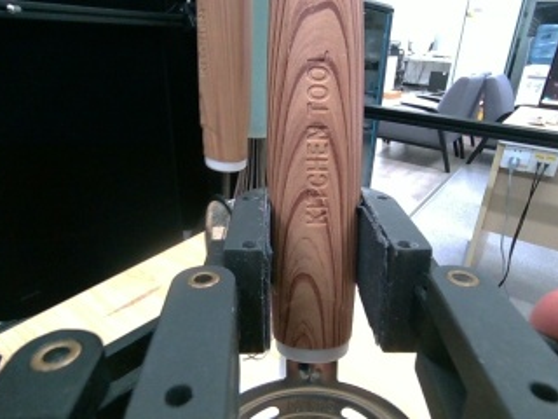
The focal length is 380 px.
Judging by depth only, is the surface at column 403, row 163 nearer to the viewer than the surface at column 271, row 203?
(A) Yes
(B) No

B

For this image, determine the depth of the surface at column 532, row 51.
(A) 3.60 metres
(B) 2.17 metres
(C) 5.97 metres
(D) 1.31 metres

A

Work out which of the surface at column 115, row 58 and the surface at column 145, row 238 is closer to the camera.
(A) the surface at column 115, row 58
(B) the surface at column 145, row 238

A

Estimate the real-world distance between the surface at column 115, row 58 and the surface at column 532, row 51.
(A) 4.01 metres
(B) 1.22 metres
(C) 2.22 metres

A

